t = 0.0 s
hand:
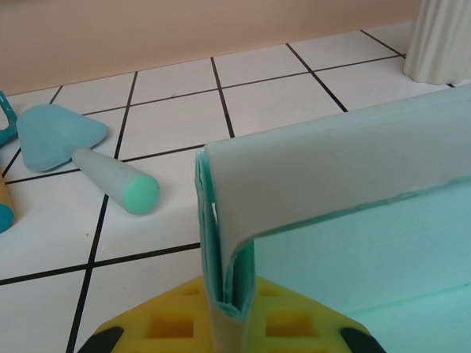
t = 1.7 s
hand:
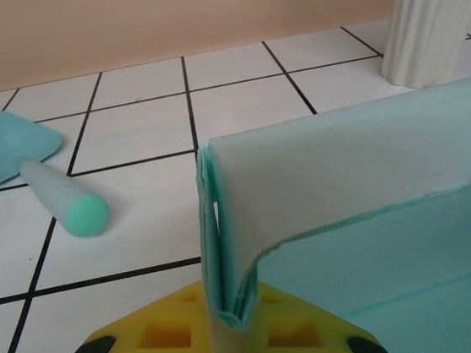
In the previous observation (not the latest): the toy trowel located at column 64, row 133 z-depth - 27 centimeters
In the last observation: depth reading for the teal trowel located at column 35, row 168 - 23 centimeters
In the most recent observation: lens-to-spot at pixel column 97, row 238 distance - 20 centimeters
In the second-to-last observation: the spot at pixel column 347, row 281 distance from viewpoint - 12 centimeters
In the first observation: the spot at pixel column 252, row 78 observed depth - 34 centimeters
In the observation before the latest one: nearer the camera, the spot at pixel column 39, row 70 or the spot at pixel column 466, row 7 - the spot at pixel column 466, row 7
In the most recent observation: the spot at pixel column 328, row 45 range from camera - 38 centimeters
